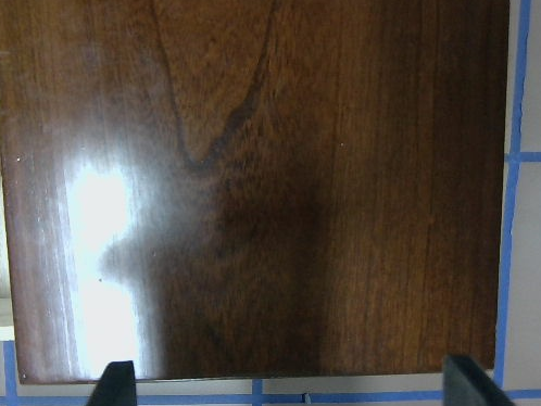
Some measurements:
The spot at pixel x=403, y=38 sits 0.25 m from the camera.
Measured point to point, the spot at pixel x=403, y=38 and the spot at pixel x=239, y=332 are 0.17 m apart.
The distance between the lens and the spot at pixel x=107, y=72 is 0.25 m.
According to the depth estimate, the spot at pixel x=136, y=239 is 0.26 m from the camera.
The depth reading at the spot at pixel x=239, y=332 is 0.27 m.
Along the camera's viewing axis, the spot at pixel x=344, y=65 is 0.25 m out.
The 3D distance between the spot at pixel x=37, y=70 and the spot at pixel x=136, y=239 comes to 0.10 m.
